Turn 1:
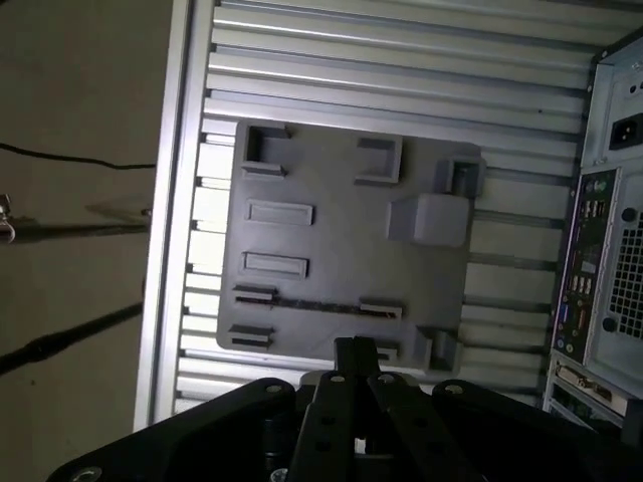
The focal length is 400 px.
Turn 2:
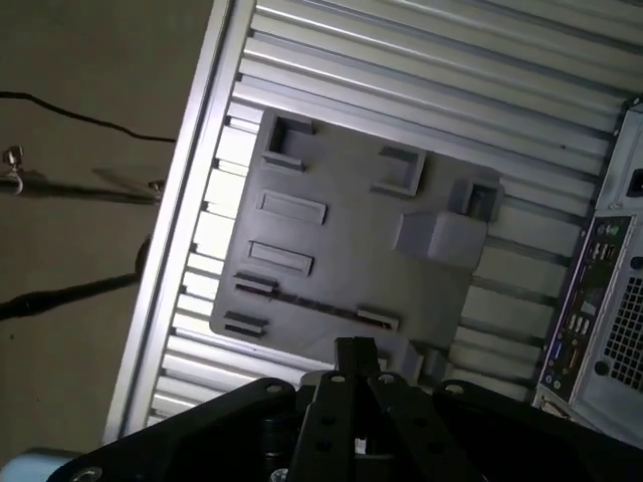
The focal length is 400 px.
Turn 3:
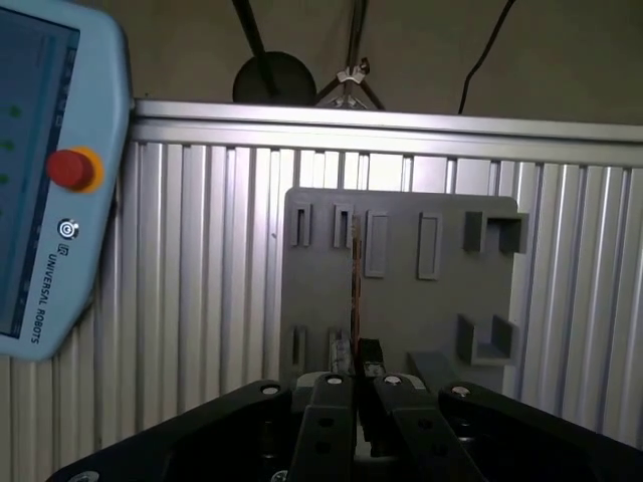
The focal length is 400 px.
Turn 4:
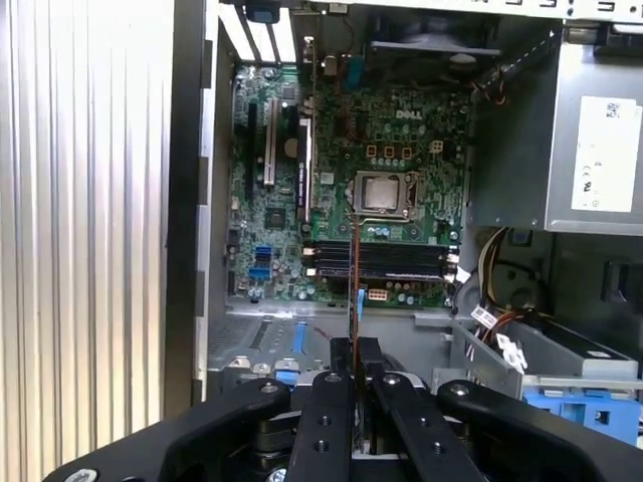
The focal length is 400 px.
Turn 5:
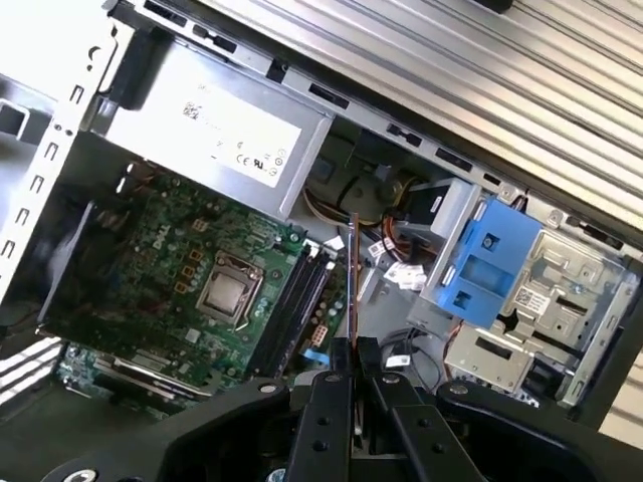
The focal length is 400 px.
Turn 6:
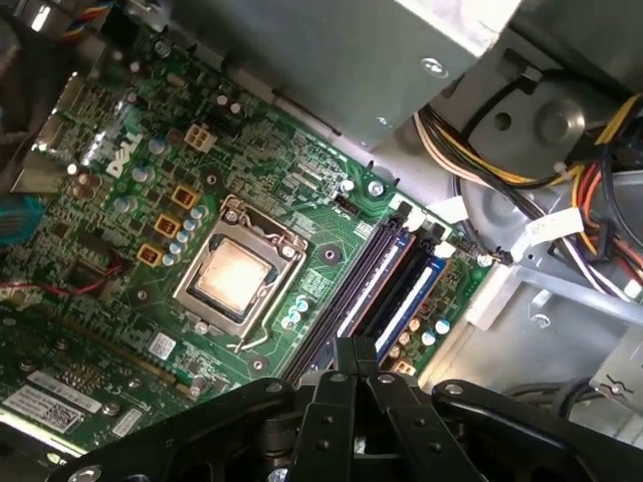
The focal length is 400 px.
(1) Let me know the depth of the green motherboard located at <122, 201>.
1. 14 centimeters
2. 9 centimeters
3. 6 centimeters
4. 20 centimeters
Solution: 4. 20 centimeters
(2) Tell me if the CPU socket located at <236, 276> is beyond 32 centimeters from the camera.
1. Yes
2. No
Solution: 2. No
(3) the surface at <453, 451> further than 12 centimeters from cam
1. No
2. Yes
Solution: 1. No
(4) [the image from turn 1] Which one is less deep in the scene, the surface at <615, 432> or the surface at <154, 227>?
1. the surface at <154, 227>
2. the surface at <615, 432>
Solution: 2. the surface at <615, 432>
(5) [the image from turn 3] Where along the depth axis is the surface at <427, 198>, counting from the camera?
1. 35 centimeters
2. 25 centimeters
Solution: 1. 35 centimeters
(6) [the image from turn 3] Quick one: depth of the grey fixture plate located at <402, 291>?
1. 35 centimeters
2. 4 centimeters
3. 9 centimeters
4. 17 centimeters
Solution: 1. 35 centimeters
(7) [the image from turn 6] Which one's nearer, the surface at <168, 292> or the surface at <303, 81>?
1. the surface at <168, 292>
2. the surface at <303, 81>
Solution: 2. the surface at <303, 81>
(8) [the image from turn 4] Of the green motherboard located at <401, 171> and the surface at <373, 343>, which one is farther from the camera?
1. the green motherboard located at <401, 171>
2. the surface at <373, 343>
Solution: 1. the green motherboard located at <401, 171>
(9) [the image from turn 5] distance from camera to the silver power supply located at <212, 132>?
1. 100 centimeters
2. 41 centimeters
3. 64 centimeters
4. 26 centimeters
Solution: 4. 26 centimeters
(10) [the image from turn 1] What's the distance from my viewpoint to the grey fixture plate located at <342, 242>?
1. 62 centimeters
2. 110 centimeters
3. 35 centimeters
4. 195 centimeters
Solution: 3. 35 centimeters
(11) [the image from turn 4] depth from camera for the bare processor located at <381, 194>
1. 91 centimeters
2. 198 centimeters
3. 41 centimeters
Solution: 3. 41 centimeters
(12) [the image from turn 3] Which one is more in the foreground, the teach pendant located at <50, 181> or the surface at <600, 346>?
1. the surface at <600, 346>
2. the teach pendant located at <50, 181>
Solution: 2. the teach pendant located at <50, 181>
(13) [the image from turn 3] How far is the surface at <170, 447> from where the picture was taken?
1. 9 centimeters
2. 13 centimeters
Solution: 1. 9 centimeters
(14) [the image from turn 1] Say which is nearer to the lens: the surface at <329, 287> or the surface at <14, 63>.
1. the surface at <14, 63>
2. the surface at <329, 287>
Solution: 2. the surface at <329, 287>
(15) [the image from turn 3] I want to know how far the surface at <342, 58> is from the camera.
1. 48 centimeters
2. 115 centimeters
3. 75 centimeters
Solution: 2. 115 centimeters
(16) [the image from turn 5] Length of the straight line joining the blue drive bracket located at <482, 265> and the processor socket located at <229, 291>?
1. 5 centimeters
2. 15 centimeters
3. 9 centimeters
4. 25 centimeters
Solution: 4. 25 centimeters
